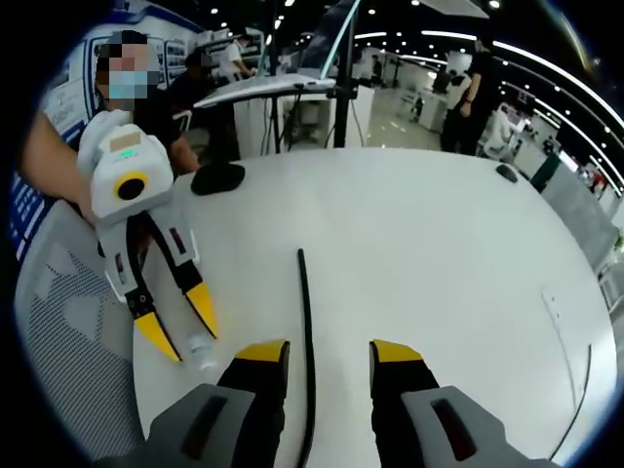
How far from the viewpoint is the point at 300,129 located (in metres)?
2.127

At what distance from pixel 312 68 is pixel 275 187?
30.1 centimetres

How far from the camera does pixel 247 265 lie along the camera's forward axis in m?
0.214

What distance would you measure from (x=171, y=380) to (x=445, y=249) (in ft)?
1.157

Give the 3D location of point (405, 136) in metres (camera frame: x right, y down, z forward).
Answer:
(1.244, -1.572, 2.601)

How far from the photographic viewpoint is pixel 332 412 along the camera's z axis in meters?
0.124

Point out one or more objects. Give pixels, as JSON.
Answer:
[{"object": "cable", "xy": [305, 322]}]

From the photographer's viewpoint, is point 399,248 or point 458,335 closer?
point 458,335

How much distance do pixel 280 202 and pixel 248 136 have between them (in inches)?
54.26

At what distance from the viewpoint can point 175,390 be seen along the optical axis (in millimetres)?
116

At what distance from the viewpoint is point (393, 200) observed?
302mm

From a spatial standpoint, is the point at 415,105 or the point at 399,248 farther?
the point at 415,105

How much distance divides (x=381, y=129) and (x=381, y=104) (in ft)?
5.494

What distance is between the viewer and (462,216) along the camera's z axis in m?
0.292

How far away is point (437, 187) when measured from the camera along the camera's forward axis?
0.344 m

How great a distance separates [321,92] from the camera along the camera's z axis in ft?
1.063

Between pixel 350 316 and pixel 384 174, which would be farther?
pixel 384 174

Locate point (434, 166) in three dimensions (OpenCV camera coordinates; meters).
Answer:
(0.265, -0.180, 0.409)
